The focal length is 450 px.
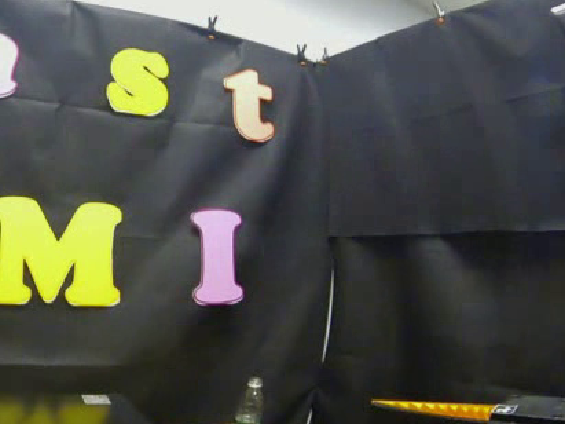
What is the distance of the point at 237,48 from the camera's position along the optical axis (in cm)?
147.3

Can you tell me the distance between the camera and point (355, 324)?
4.404 feet

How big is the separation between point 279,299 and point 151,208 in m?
0.511

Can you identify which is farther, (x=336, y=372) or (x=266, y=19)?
(x=266, y=19)

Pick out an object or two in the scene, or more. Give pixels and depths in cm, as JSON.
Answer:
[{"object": "bottle", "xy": [246, 412], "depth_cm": 85.8}]

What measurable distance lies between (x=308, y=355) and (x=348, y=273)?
0.321m

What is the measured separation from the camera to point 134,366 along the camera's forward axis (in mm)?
1012

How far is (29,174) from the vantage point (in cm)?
94.7

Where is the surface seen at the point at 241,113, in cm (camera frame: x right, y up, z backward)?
(-11.3, 35.2, -139.2)

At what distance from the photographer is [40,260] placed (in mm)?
922

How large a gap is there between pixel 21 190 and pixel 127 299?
0.416 m

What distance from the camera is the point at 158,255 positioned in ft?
3.676

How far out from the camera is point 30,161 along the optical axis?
956 millimetres

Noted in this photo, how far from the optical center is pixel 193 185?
1218 mm

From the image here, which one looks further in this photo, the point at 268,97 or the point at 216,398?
the point at 268,97

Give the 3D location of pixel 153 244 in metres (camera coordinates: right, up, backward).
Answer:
(-0.340, -0.097, -1.119)

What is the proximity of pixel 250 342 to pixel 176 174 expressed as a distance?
1.937 feet

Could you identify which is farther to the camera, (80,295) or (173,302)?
(173,302)
